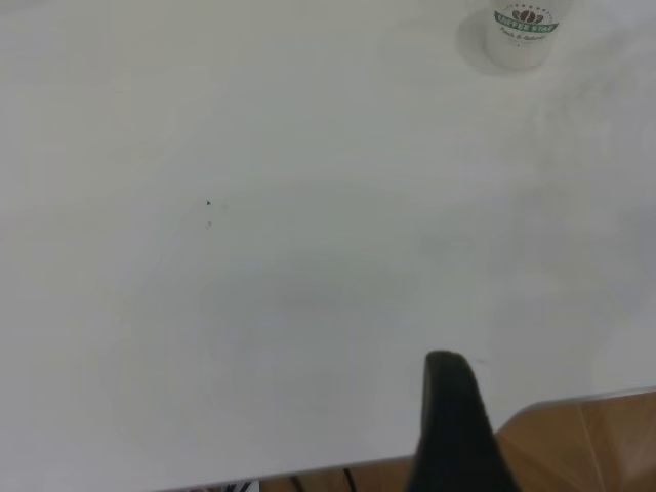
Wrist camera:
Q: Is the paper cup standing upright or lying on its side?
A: The cup is standing upright.
Q: How much farther into the scene does point (514, 452) lie than point (333, 149), in centimetres? Just the number.
A: 66.1
Q: ok so point (379, 378) and point (290, 173), which one is further away from the camera in this shot
A: point (290, 173)
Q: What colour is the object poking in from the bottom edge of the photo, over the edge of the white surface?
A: It is black.
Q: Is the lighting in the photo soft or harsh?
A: Soft and fairly dim
Q: How far away does the wooden floor at (584, 442) sit from the point where this was shot, in centimetres? Just the number.
A: 123.8
Q: From the camera, how far is point (6, 124), in centimetres? Just the number.
A: 59.9
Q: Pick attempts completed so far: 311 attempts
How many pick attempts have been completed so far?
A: 311 attempts
